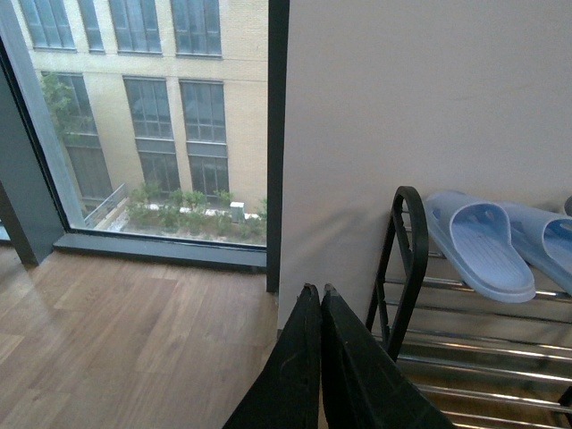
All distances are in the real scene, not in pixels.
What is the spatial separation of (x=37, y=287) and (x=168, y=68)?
75.5 cm

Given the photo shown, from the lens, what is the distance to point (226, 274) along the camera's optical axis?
1.110m

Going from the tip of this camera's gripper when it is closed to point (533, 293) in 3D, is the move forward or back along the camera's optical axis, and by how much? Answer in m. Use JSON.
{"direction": "forward", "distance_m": 0.291}

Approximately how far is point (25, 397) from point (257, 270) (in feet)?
2.107

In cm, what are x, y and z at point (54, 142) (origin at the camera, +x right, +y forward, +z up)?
(-69.7, 106.8, 23.3)

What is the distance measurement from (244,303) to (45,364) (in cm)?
49.5

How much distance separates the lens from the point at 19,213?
1.035m

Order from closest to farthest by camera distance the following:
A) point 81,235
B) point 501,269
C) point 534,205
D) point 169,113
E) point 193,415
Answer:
1. point 501,269
2. point 534,205
3. point 193,415
4. point 169,113
5. point 81,235

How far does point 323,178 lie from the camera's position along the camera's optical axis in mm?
582

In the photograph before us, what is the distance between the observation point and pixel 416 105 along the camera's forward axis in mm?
506

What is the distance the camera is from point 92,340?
2.922ft

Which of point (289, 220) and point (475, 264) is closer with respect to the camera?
point (475, 264)

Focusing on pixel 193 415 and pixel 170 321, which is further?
pixel 170 321

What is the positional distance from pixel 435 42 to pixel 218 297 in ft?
2.699

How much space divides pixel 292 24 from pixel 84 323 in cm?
89.3

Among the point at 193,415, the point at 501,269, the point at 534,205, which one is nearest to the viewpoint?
the point at 501,269

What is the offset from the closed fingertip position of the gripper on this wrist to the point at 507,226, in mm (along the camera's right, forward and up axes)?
(284, 365, 12)

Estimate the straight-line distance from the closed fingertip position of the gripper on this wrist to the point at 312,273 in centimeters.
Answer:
59.8

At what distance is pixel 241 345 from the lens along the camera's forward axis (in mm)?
883

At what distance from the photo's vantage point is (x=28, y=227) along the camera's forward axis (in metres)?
1.070

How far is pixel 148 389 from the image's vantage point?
779 mm

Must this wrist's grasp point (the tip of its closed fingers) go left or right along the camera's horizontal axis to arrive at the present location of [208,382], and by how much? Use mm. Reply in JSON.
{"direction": "left", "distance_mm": 180}

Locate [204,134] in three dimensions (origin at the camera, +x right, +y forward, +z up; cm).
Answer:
(-22.1, 96.8, 23.2)

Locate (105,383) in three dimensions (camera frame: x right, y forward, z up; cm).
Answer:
(-40.1, 79.0, -36.7)

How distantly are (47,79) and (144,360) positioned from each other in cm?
78.1

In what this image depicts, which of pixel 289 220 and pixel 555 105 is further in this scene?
pixel 289 220

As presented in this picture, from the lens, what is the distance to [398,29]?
1.502 feet
